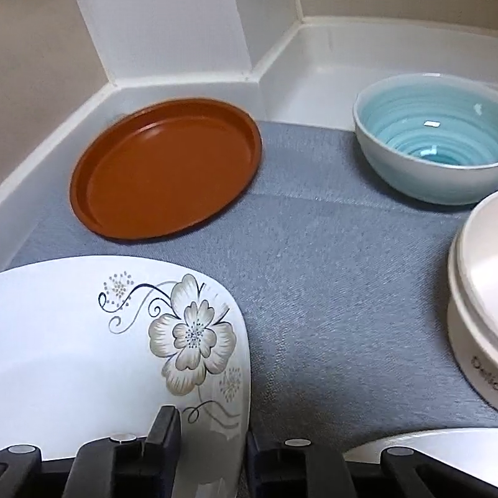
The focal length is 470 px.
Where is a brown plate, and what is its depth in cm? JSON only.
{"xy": [176, 162], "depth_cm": 35.6}
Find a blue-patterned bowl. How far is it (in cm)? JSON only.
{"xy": [445, 139], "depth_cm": 29.4}
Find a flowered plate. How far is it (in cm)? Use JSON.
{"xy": [55, 355], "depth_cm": 20.5}
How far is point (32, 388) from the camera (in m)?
0.20
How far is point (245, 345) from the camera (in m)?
0.16
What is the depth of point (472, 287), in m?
0.18
